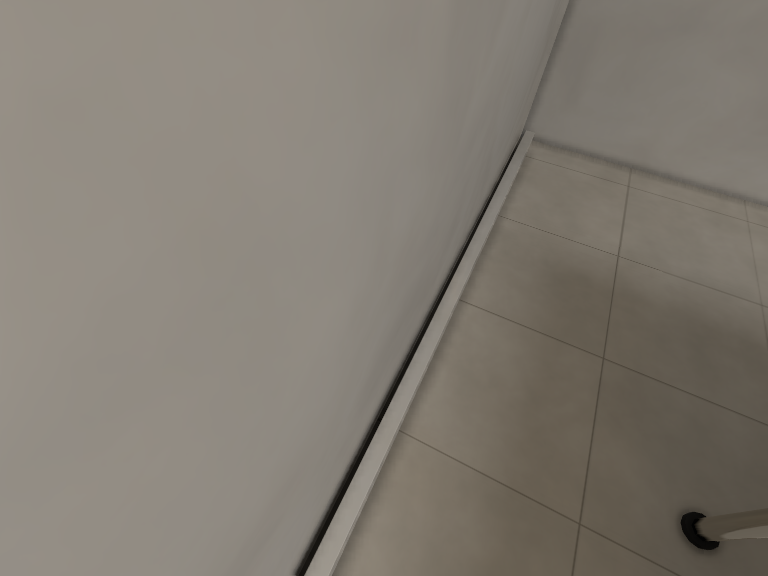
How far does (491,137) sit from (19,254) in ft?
2.954

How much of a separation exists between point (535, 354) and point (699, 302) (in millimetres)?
624

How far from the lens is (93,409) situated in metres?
0.140

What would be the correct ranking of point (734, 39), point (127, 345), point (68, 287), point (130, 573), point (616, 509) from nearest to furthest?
point (68, 287) → point (127, 345) → point (130, 573) → point (616, 509) → point (734, 39)

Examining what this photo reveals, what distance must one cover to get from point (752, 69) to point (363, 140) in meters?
1.736

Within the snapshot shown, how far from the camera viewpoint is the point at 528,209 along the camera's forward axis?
1.449 meters

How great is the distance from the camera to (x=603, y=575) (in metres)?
0.762

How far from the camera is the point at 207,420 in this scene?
216mm

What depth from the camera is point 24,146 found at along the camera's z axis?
9.2 centimetres

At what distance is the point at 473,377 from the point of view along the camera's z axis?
1014 mm

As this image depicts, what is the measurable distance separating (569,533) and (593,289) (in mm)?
731

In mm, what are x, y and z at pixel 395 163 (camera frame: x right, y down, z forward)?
(11, -114, 338)

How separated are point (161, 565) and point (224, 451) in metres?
0.073

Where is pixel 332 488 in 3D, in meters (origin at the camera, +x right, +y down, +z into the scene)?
(-0.099, 0.387, 0.713)

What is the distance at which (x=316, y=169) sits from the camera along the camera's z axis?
21.9cm

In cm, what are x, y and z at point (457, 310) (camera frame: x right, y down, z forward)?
(22.8, 7.0, 114.6)

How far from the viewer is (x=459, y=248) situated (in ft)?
3.828

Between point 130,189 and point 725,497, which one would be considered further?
point 725,497

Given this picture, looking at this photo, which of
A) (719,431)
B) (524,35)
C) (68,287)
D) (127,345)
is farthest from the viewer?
(719,431)

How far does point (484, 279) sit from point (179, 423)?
1.128m

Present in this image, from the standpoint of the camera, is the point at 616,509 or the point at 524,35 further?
the point at 616,509

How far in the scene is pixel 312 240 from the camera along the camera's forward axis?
24.9 cm

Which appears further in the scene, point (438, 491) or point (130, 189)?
point (438, 491)
